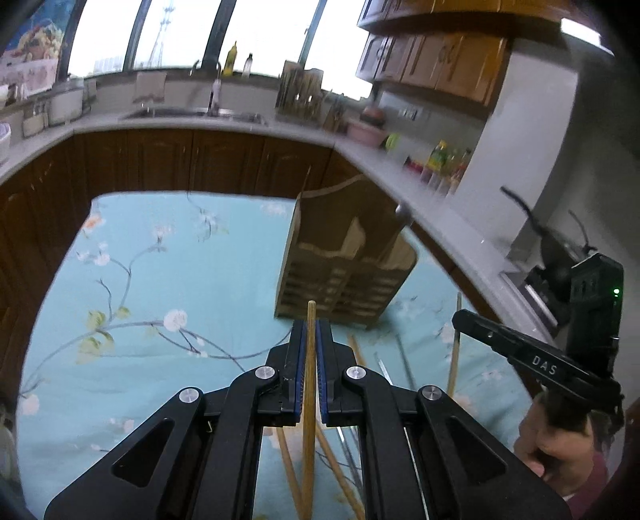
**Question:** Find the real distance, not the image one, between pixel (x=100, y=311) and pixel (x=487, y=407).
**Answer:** 587 millimetres

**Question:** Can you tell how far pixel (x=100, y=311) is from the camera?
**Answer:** 228 millimetres

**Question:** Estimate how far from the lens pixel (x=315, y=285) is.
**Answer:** 285 millimetres

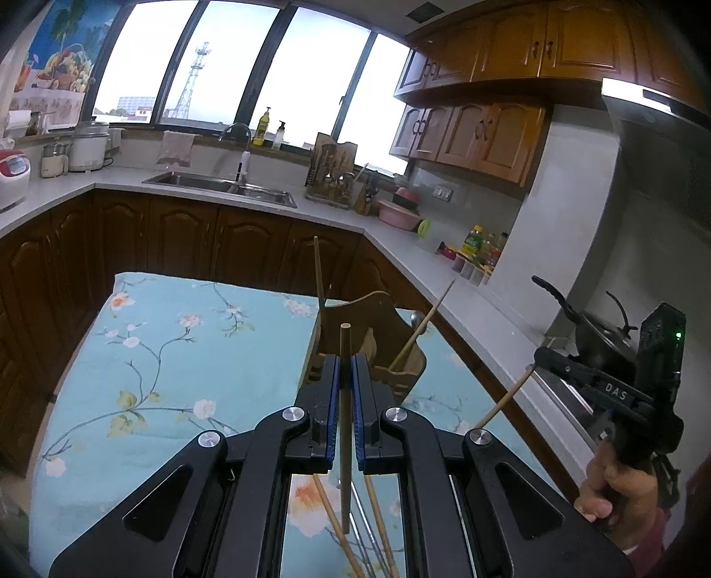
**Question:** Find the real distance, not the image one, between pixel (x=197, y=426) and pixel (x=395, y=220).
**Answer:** 1631 millimetres

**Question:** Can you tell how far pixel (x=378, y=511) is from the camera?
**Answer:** 251 millimetres

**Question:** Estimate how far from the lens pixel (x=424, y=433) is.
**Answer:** 68 millimetres

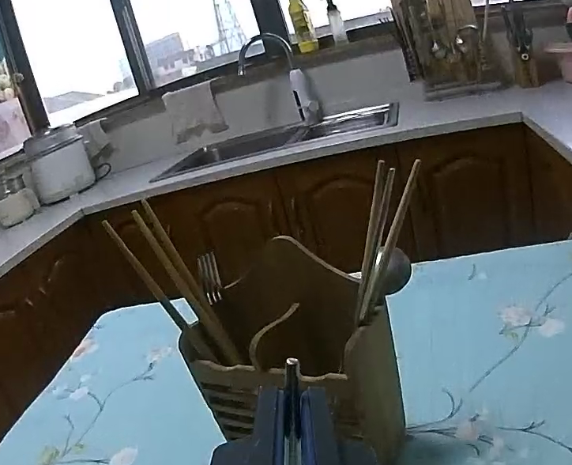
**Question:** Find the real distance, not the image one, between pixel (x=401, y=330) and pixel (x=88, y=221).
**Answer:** 1268 millimetres

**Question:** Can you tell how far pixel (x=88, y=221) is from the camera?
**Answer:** 1491 millimetres

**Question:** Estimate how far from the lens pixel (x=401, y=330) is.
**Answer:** 486 millimetres

